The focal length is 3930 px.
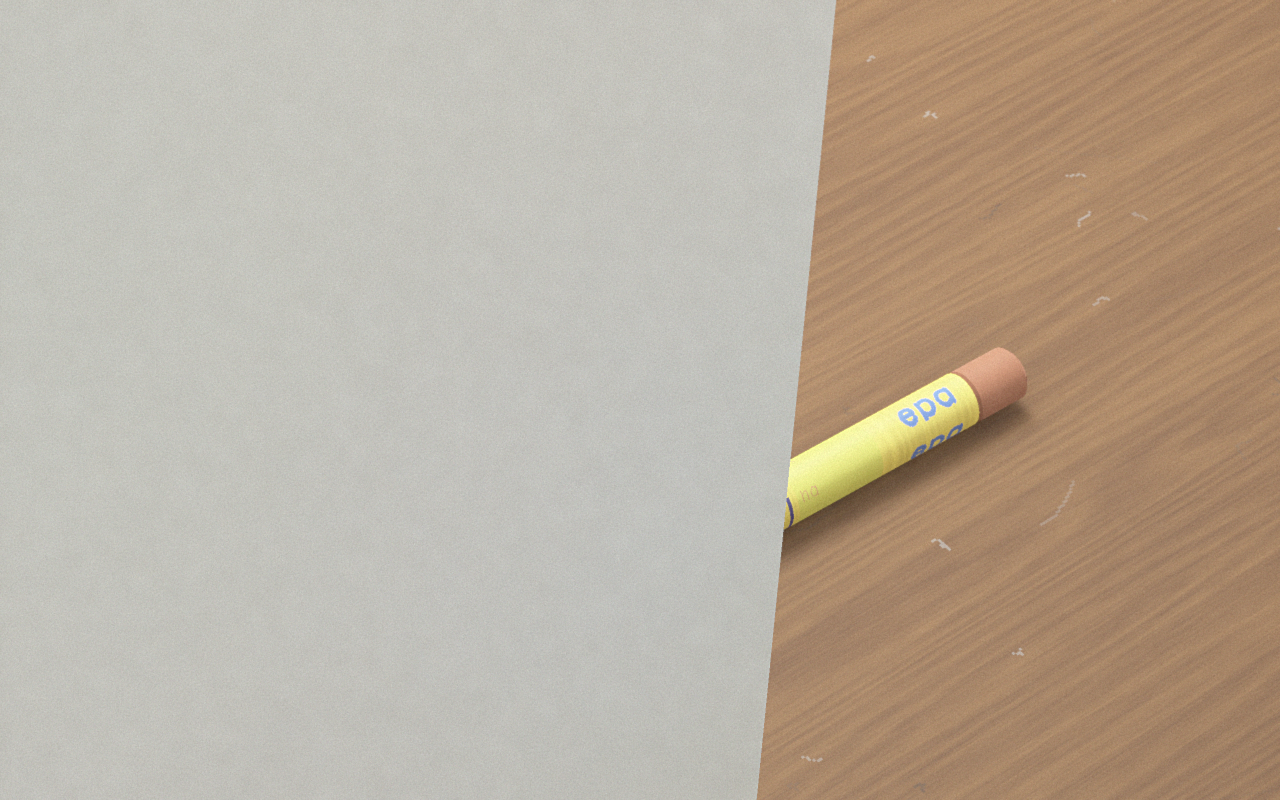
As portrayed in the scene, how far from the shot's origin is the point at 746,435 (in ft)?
1.718

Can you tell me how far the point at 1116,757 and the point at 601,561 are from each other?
0.822 ft

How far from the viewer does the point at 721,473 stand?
52.3 centimetres

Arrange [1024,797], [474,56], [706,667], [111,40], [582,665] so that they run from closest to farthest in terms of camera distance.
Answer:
[111,40] → [474,56] → [582,665] → [706,667] → [1024,797]

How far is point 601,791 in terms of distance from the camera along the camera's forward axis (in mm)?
544

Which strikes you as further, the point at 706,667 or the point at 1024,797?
the point at 1024,797

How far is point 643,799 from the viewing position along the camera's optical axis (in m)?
0.557

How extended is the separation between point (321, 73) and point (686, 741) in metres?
0.184

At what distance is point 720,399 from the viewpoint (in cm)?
51.2

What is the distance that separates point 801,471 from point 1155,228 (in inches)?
4.62

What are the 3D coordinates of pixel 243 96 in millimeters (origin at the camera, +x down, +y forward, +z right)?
(-30, 389, -39)

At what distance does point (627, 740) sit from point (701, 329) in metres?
0.072

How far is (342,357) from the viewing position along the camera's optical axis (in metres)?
0.430

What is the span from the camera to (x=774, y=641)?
75.2 cm

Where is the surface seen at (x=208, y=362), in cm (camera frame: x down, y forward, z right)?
(-0.4, 40.8, -4.5)

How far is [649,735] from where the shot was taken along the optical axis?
54.7 centimetres

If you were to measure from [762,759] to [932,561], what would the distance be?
0.202 ft

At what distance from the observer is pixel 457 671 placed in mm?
490

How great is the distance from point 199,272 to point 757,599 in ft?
0.564

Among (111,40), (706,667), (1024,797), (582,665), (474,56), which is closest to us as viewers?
(111,40)

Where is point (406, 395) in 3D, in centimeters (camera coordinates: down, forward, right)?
(-0.1, 44.5, -2.6)

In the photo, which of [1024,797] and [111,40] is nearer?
[111,40]
